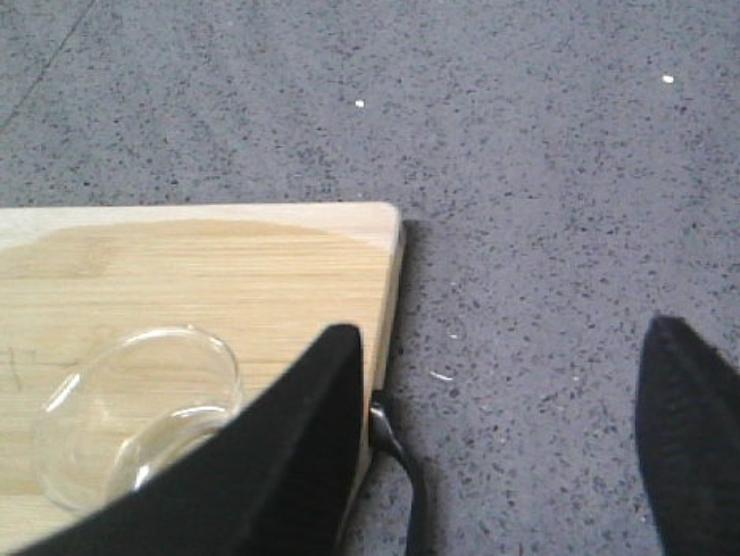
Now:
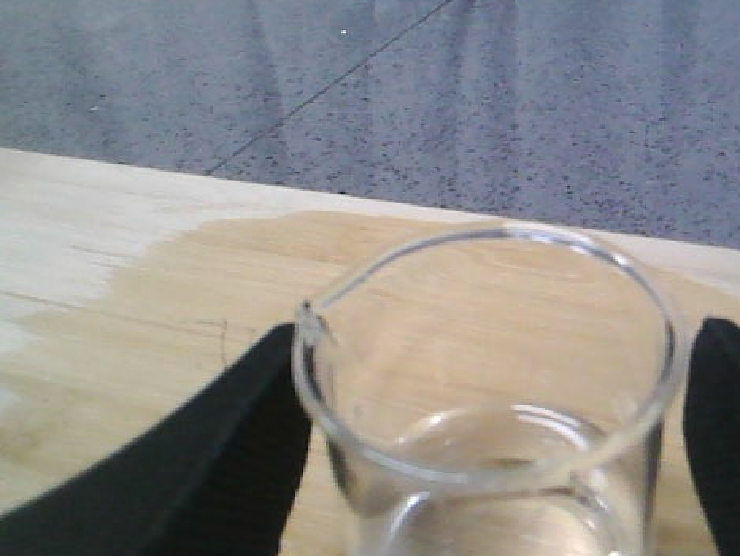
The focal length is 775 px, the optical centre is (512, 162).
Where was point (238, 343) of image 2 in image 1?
[25, 365]
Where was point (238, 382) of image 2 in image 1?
on the gripper
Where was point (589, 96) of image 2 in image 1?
[295, 29]
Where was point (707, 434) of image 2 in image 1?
on the gripper
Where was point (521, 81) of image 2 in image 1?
[235, 20]
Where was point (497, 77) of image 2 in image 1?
[213, 16]
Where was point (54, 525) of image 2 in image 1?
on the gripper
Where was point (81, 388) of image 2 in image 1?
out of view
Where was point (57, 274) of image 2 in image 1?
out of view
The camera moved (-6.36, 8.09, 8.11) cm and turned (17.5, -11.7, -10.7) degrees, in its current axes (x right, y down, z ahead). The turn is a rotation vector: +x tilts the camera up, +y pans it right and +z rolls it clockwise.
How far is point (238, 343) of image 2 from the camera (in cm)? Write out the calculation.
In image 1: (25, 365)
Lens distortion: small
With the camera's turn undone = (25, 365) rotated by (-17.5, 11.7, 10.7) degrees = (133, 522)
Shift in y = 522 - 343 = 179 px
Pixels from centre = 522 - 162 = 360 px
Depth = (focal length * move down - pixels from centre * move ahead) / shift = (775 * 8.09 - 360 * 8.11) / 179 = (6269.75 - 2919.6) / 179 = 3350.15 / 179 = 18.7 cm
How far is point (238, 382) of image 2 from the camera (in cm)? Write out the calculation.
In image 1: it moves with the camera, so can't triangulate
Depth: about 9.3 cm
